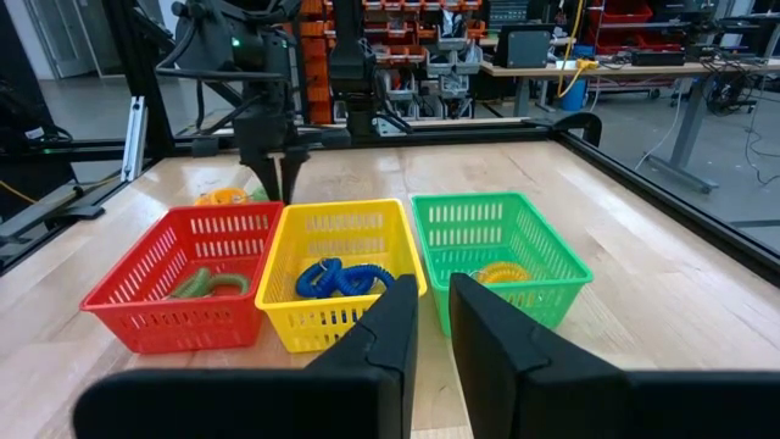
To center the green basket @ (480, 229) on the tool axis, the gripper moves 0.076 m to the right and 0.089 m down.
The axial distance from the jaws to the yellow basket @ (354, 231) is 0.260 m.
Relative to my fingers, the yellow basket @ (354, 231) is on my left.
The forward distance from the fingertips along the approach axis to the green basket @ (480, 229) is 0.272 m.
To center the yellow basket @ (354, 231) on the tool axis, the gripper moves 0.049 m to the left and 0.086 m down.
